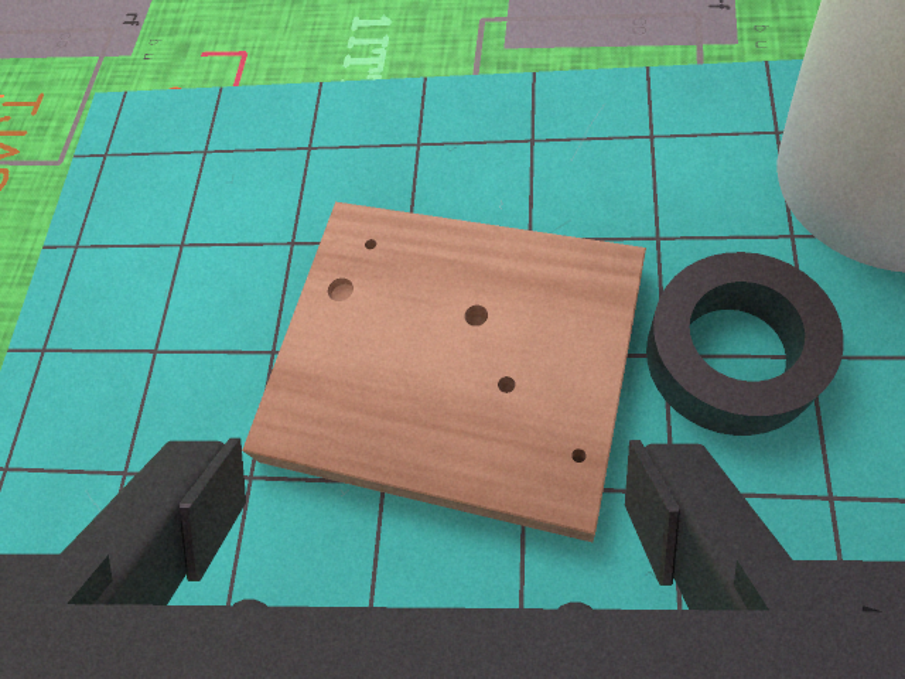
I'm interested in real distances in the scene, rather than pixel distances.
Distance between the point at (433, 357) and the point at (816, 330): 0.112 metres
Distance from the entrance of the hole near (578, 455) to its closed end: 0.008 metres
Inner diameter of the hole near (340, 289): 0.009 metres
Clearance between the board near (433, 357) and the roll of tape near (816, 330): 0.006 metres
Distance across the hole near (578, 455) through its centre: 0.004 metres
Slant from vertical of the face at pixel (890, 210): 5 deg
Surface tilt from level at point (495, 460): 0 deg
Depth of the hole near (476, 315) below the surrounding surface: 0.008 metres
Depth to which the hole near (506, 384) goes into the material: 0.007 metres
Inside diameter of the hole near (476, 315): 0.008 metres
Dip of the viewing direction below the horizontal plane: 65 deg
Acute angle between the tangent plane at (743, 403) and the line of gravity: 90 deg
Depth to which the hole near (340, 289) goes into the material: 0.004 metres
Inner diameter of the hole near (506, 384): 0.005 metres
